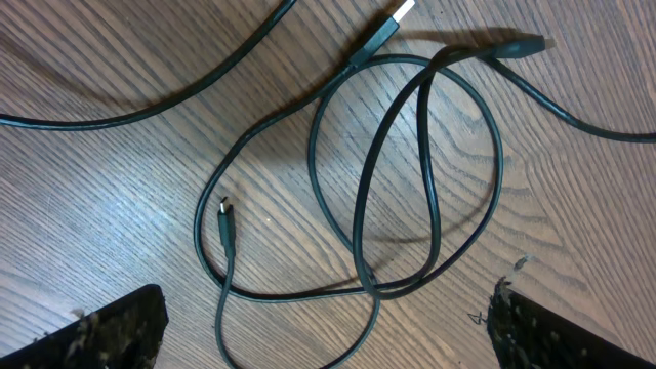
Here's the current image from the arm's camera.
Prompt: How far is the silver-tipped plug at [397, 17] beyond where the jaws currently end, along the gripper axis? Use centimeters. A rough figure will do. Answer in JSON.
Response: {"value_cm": 11}

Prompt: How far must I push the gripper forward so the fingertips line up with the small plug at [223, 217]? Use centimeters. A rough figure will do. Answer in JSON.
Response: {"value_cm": 10}

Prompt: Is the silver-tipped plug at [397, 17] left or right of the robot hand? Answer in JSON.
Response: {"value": "right"}

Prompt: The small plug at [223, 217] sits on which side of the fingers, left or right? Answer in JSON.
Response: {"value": "left"}

